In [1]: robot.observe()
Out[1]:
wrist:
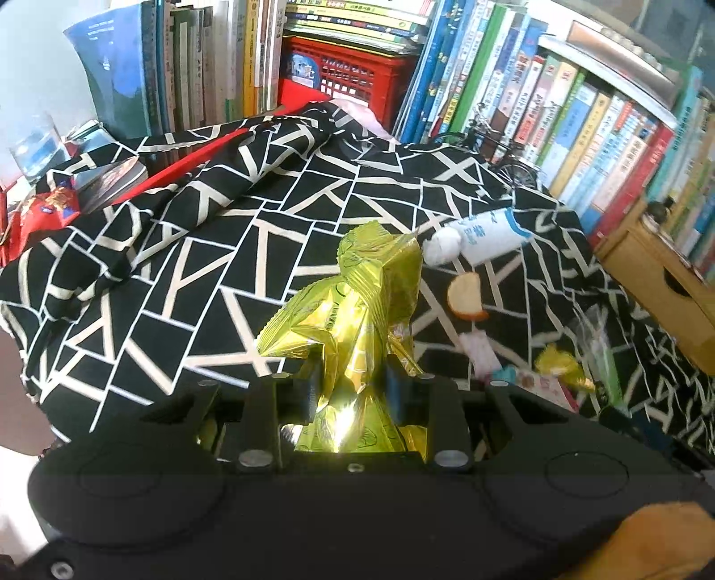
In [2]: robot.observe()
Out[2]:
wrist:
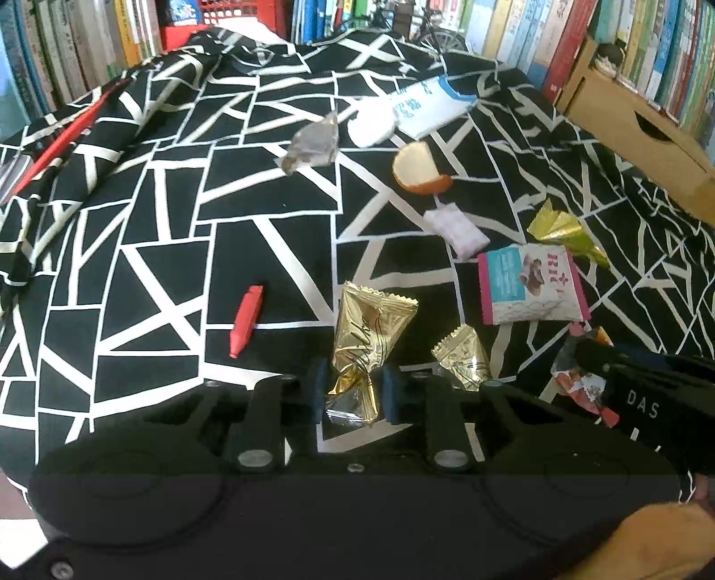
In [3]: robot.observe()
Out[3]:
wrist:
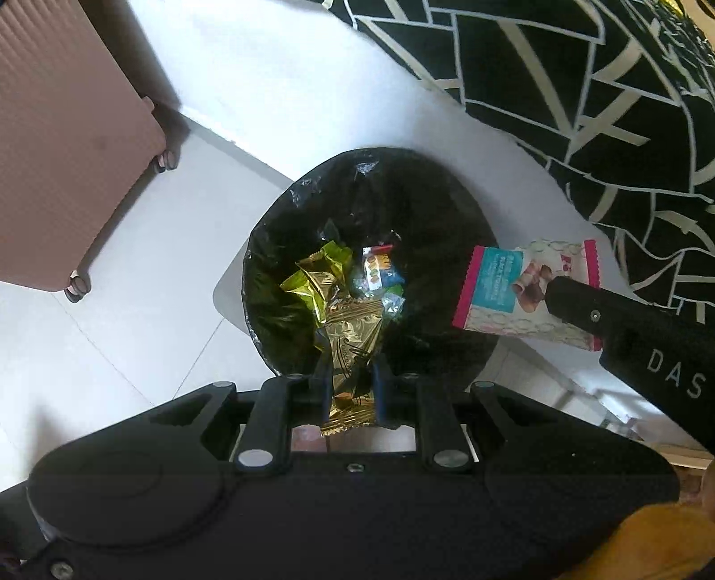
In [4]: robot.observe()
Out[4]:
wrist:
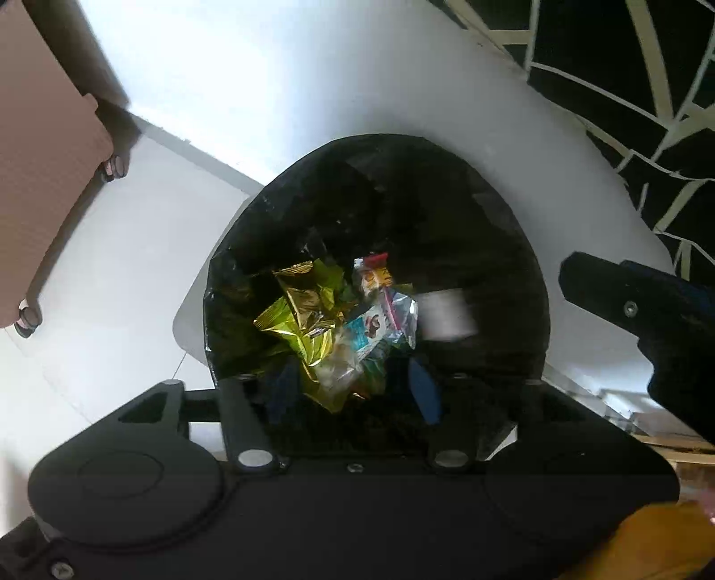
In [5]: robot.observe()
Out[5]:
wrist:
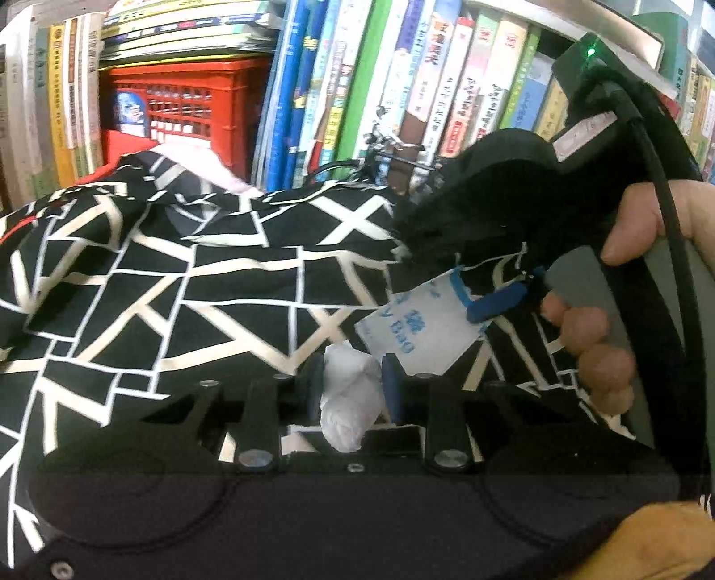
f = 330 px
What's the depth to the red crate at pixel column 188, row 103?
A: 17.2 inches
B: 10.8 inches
B
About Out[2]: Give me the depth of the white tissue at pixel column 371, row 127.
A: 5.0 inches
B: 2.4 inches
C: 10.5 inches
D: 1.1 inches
C
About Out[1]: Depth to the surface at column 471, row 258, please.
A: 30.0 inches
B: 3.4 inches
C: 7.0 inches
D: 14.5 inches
D
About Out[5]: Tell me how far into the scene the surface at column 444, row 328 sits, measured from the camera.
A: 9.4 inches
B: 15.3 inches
A
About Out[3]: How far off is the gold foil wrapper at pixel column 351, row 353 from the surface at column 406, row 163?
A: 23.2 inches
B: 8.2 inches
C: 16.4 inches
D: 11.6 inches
D
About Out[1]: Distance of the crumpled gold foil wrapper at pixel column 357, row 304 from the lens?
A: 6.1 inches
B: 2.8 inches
A
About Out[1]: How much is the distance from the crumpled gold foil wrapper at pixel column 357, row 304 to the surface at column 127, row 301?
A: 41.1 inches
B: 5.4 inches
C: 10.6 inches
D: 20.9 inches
C
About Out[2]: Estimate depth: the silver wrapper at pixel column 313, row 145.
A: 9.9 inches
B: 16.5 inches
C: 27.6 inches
A
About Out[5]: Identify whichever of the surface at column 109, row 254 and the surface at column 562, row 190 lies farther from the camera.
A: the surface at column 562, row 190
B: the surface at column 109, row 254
B
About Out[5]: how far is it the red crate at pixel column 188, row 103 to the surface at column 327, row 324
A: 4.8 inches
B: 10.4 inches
B
